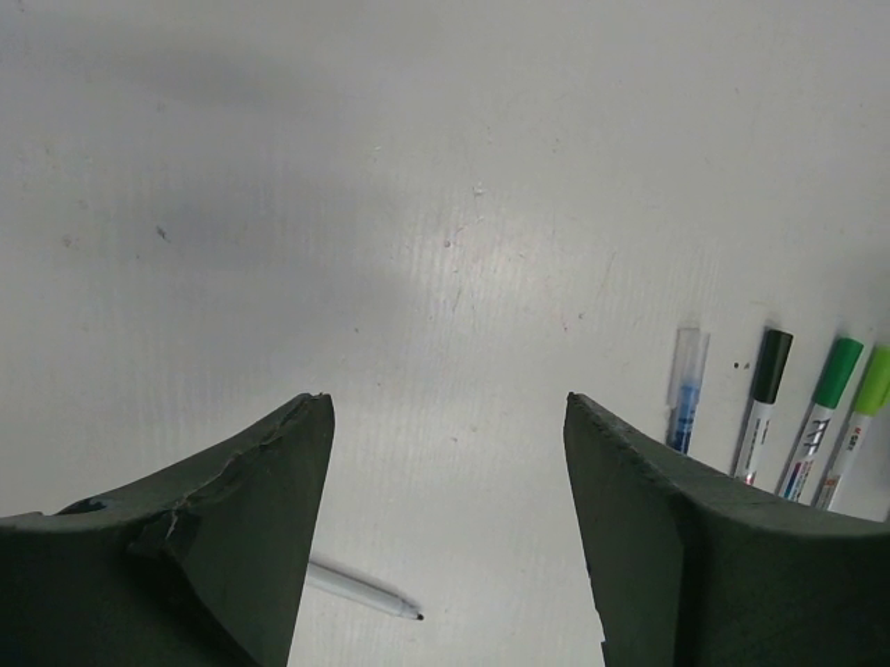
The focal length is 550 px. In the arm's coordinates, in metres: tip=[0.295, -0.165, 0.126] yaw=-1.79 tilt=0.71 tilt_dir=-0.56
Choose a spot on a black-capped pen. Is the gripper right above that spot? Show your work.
Black-capped pen: at (762, 384)
Going straight down, the gripper lands at: (383, 330)
Offset right in the picture ≈ 0.211 m
Offset up in the picture ≈ -0.039 m
Picture right, in the arm's axes = (cos(yaw), sin(yaw)) = (cos(-1.79), sin(-1.79)) = (-0.217, -0.976)
Picture up, in the arm's axes = (-sin(yaw), cos(yaw)) = (0.976, -0.217)
Move = offset right · picture right + offset up · picture up = 0.211 · (-0.217, -0.976) + (-0.039) · (0.976, -0.217) = (-0.084, -0.197) m
Goal = tip + move = (0.295, -0.165) + (-0.084, -0.197) = (0.211, -0.362) m
Distance to move = √((-0.084)² + (-0.197)²) = 0.214 m
Lined up (within 0.02 m)? 0.214 ≥ 0.02, so no
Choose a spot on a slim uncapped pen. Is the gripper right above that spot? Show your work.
Slim uncapped pen: at (363, 592)
Going straight down, the gripper lands at: (383, 330)
Offset right in the picture ≈ -0.014 m
Offset up in the picture ≈ -0.136 m
Picture right, in the arm's axes = (cos(yaw), sin(yaw)) = (cos(-1.79), sin(-1.79)) = (-0.217, -0.976)
Picture up, in the arm's axes = (-sin(yaw), cos(yaw)) = (0.976, -0.217)
Move = offset right · picture right + offset up · picture up = -0.014 · (-0.217, -0.976) + (-0.136) · (0.976, -0.217) = (-0.130, 0.043) m
Goal = tip + move = (0.295, -0.165) + (-0.130, 0.043) = (0.165, -0.122) m
Distance to move = √((-0.130)² + 0.043²) = 0.137 m
Lined up (within 0.02 m)? 0.137 ≥ 0.02, so no
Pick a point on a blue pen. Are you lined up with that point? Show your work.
Blue pen: at (684, 388)
Going straight down, the gripper lands at: (383, 330)
Offset right in the picture ≈ 0.161 m
Offset up in the picture ≈ -0.039 m
Picture right, in the arm's axes = (cos(yaw), sin(yaw)) = (cos(-1.79), sin(-1.79)) = (-0.217, -0.976)
Picture up, in the arm's axes = (-sin(yaw), cos(yaw)) = (0.976, -0.217)
Move = offset right · picture right + offset up · picture up = 0.161 · (-0.217, -0.976) + (-0.039) · (0.976, -0.217) = (-0.073, -0.149) m
Goal = tip + move = (0.295, -0.165) + (-0.073, -0.149) = (0.222, -0.314) m
Distance to move = √((-0.073)² + (-0.149)²) = 0.166 m
Lined up (within 0.02 m)? 0.166 ≥ 0.02, so no
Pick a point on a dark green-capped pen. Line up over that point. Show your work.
Dark green-capped pen: at (833, 388)
Going straight down, the gripper lands at: (383, 330)
Offset right in the picture ≈ 0.260 m
Offset up in the picture ≈ -0.045 m
Picture right, in the arm's axes = (cos(yaw), sin(yaw)) = (cos(-1.79), sin(-1.79)) = (-0.217, -0.976)
Picture up, in the arm's axes = (-sin(yaw), cos(yaw)) = (0.976, -0.217)
Move = offset right · picture right + offset up · picture up = 0.260 · (-0.217, -0.976) + (-0.045) · (0.976, -0.217) = (-0.100, -0.244) m
Goal = tip + move = (0.295, -0.165) + (-0.100, -0.244) = (0.195, -0.409) m
Distance to move = √((-0.100)² + (-0.244)²) = 0.264 m
Lined up to begin with (within 0.02 m)? 0.264 ≥ 0.02, so no
